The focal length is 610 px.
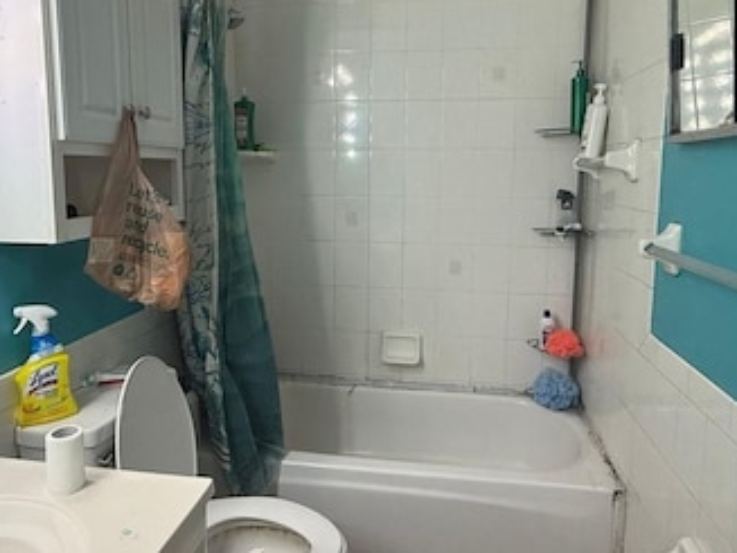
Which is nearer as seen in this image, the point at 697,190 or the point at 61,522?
the point at 61,522

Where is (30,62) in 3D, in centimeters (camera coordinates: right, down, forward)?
(-70, -44, 122)

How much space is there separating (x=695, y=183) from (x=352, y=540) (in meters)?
1.49

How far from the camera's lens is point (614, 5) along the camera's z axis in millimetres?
2048

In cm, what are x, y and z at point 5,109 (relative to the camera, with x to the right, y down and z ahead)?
(-76, -35, 124)

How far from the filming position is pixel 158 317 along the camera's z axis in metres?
2.02

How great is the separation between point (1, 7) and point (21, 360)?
2.55 ft

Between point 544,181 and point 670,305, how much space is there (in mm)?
1050

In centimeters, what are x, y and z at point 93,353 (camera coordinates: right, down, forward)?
(-76, 21, 168)

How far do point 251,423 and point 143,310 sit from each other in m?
0.55

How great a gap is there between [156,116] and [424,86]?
1.19 m

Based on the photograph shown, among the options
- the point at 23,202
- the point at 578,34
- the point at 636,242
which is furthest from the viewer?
the point at 578,34

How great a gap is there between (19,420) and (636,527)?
64.5 inches

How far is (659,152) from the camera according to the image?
1573 mm

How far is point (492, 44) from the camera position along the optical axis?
2380 millimetres

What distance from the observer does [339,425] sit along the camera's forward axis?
8.74 feet

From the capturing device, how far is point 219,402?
201 centimetres

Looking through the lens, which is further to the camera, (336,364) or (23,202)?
(336,364)

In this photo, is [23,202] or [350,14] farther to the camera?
[350,14]

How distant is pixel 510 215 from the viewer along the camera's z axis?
8.11 feet

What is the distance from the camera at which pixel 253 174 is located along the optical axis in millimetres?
2621

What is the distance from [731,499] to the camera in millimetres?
1177

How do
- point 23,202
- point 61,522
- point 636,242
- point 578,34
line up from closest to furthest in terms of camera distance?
point 61,522 → point 23,202 → point 636,242 → point 578,34
